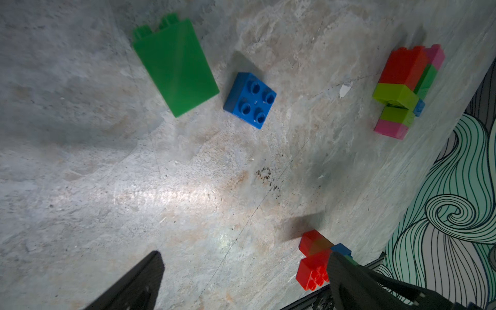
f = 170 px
sideways offset of the loose green brick at (176, 67) from fingertips:
left: 0.04m
left-right and up-down from the gripper axis to the blue brick at (249, 100):
right: 0.00m, then up: 0.06m
